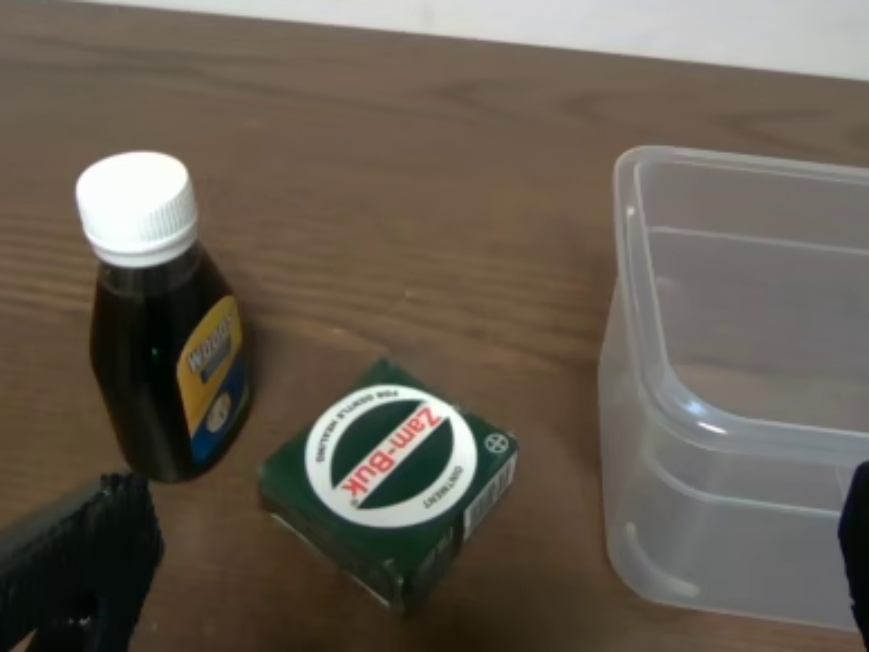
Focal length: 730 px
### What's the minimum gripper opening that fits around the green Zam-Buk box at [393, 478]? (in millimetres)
64 mm

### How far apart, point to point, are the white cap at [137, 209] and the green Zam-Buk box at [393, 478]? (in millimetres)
112 mm

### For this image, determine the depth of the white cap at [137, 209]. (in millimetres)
197 mm

